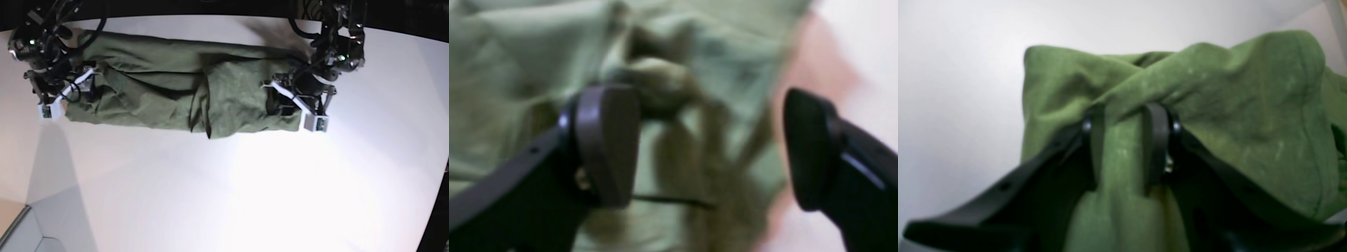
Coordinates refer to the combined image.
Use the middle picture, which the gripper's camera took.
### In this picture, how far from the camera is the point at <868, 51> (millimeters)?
140 mm.

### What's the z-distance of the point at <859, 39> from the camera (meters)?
0.140 m.

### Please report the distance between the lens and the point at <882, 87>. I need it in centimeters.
13.8 cm.

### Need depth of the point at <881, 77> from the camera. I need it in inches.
5.5 in.

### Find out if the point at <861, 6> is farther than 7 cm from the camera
Yes.

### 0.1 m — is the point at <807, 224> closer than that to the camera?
No.

